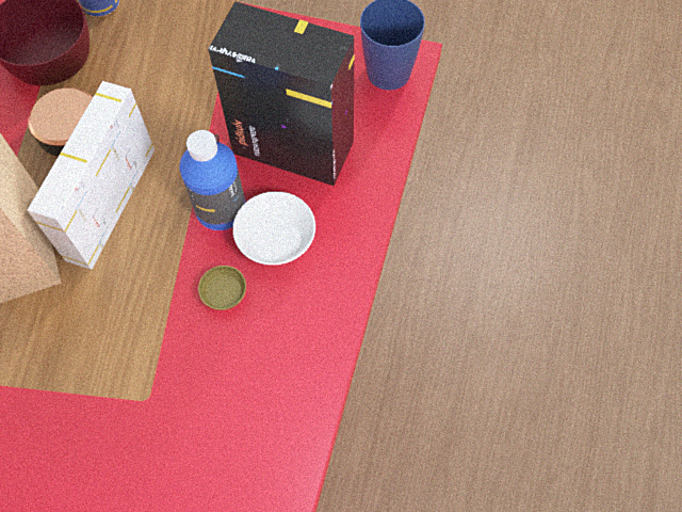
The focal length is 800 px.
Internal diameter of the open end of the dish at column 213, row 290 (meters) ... 0.05
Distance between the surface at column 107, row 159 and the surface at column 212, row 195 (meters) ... 0.12
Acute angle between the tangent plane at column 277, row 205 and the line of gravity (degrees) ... 30
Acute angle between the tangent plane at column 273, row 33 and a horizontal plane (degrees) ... 0
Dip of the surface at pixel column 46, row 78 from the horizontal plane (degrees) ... 77
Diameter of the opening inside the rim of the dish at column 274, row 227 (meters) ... 0.09
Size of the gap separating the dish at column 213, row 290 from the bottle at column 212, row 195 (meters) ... 0.05
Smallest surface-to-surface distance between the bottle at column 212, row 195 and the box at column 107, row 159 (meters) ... 0.08
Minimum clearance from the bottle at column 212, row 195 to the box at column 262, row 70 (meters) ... 0.04
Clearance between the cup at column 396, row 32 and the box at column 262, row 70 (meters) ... 0.08
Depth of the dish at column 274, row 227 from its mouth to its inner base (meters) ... 0.03
